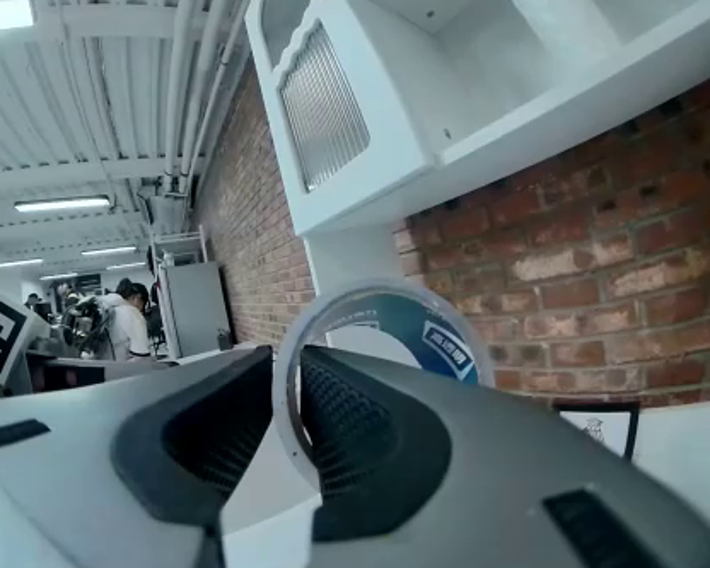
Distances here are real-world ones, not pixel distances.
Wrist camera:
how far the point at x=378, y=253 from the point at x=217, y=287
No need to be exact.

2117 millimetres

Guess how far the point at x=217, y=287 is from the lens. No need to be exact.

2229 millimetres

Are the camera and the point at x=378, y=253 more than 940 millimetres apart?

No

what depth is the point at x=52, y=139 at
No need to be exact.

1008 millimetres

